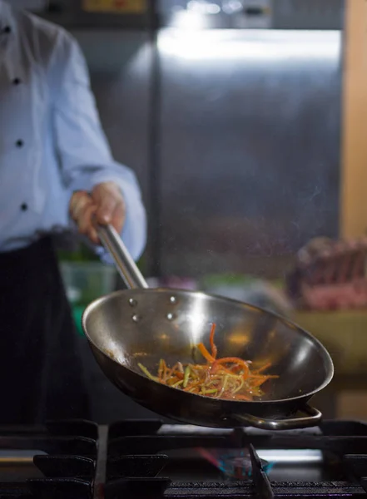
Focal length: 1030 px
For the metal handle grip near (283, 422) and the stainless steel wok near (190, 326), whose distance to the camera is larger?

The stainless steel wok is further.

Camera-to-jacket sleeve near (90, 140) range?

About 5.3 ft from the camera.

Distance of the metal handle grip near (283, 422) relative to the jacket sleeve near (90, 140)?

The distance is about 1.9 ft.

